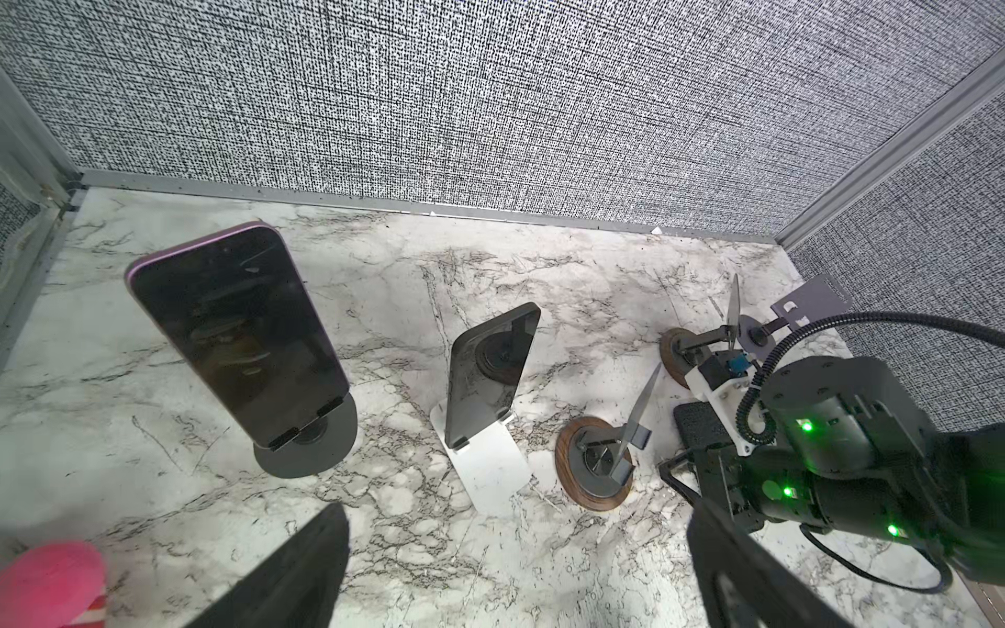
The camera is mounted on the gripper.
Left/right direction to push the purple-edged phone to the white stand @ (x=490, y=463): right.
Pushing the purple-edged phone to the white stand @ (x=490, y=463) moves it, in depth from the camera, farther
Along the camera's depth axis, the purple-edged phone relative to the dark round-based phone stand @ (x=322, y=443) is closer.
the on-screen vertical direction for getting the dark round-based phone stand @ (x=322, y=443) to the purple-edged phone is up
